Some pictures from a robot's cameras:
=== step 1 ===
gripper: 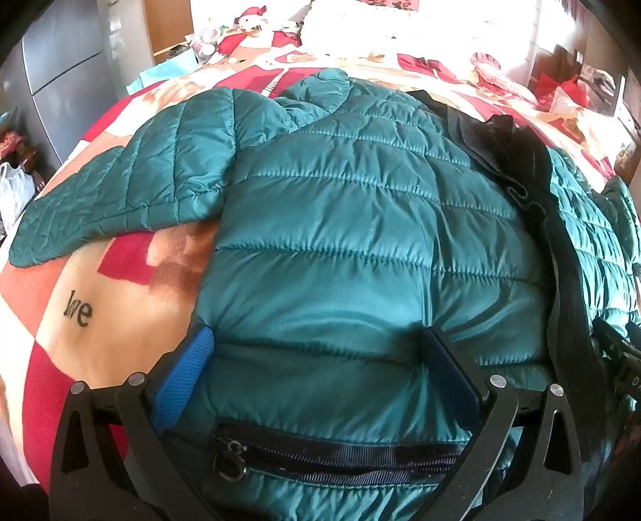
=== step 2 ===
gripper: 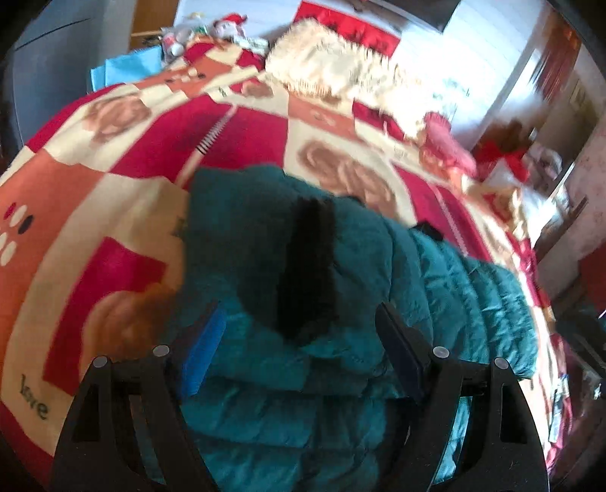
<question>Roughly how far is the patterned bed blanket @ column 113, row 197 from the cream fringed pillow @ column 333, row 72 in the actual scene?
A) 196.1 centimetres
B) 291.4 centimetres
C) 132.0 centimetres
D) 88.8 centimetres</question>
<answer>D</answer>
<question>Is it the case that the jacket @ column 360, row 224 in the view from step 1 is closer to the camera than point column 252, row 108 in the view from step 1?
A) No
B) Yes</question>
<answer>B</answer>
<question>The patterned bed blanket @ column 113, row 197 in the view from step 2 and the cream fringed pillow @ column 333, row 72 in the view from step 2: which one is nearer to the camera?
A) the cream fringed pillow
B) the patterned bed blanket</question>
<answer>B</answer>
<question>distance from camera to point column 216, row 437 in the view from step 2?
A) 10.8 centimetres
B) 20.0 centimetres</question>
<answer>A</answer>
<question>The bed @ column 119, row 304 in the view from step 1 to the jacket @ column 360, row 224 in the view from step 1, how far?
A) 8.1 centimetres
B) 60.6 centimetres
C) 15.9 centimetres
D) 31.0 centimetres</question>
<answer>C</answer>
